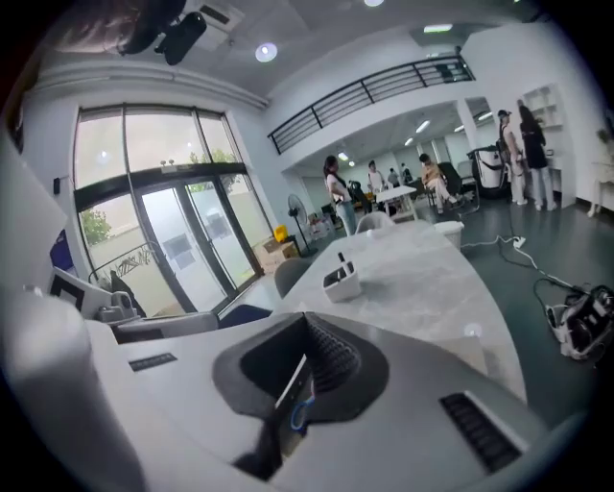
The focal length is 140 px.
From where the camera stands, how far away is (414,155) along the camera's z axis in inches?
192.47

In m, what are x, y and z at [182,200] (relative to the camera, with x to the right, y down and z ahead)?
(-2.155, -0.743, 1.978)

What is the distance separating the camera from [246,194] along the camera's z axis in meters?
3.279

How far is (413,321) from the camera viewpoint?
25.6 centimetres

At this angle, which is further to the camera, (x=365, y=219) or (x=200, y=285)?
(x=200, y=285)

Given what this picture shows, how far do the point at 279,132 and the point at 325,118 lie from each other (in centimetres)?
149.7

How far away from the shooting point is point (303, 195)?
4.979m

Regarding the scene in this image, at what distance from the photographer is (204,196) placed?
2.358 meters

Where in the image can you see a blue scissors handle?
(299,412)

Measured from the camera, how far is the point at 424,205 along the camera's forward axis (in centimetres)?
348.2

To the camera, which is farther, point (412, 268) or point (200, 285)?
point (200, 285)

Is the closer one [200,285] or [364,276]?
[364,276]

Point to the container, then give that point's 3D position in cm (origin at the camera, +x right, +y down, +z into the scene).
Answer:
(342,281), at (10.3, 11.1, 41.8)

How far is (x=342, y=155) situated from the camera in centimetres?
436.9

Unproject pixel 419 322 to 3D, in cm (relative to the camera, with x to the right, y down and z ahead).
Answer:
(23.9, 16.9, 24.5)

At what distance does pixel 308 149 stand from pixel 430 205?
11.710ft

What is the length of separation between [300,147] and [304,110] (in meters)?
1.079

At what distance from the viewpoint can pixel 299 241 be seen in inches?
157.55

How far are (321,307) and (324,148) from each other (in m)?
4.127
